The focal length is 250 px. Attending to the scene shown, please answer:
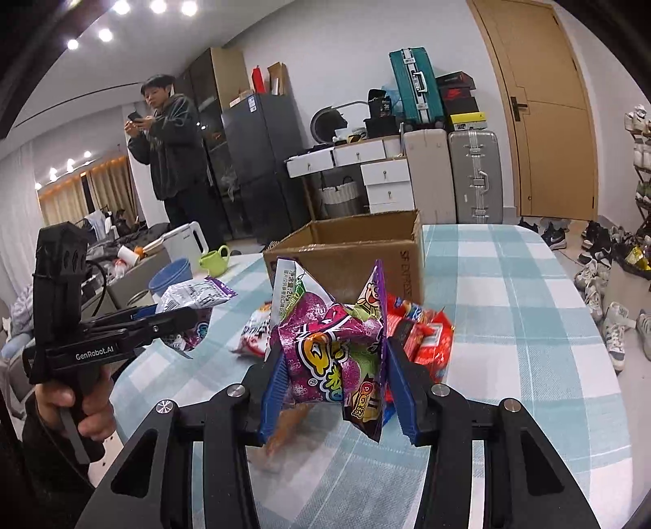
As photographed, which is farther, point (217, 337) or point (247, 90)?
point (247, 90)

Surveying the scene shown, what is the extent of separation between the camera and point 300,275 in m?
0.14

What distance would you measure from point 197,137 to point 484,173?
2.19m

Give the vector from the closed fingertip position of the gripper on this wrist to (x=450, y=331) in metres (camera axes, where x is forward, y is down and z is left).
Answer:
(0.091, 0.012, -0.109)

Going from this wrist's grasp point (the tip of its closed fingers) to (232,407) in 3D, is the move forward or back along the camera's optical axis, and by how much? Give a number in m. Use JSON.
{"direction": "back", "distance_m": 0.063}

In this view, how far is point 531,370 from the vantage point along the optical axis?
205mm

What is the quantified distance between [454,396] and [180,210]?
2018mm

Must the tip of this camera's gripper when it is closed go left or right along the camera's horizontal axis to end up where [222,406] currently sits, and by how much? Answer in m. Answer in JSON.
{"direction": "left", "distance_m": 0.037}

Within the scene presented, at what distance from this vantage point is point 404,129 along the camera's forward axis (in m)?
1.71

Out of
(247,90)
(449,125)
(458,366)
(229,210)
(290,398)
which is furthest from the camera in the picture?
(229,210)

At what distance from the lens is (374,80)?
1956mm

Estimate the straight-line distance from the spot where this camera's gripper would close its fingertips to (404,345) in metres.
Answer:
0.10

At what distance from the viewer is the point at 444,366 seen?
7.39 inches

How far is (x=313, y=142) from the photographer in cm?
261.7

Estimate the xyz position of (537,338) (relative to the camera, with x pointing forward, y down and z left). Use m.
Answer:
(0.239, 0.074, -0.260)

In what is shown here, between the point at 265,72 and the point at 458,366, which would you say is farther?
the point at 265,72

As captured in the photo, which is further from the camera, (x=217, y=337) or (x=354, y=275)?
(x=217, y=337)

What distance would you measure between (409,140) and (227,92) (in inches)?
91.69

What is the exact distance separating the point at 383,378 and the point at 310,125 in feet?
10.14

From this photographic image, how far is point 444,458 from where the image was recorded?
4.7 cm

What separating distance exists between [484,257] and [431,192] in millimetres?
1590

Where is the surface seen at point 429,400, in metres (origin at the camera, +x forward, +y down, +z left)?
(0.072, 0.039, -0.030)

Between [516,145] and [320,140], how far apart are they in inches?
86.21

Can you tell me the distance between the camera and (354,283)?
1.076ft

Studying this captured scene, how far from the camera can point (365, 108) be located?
214.2 centimetres

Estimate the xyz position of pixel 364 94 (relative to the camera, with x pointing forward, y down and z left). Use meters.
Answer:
(2.093, -1.983, -0.292)

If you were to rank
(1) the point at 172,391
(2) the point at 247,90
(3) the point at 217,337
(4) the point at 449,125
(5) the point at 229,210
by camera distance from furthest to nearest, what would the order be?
(5) the point at 229,210, (2) the point at 247,90, (4) the point at 449,125, (3) the point at 217,337, (1) the point at 172,391
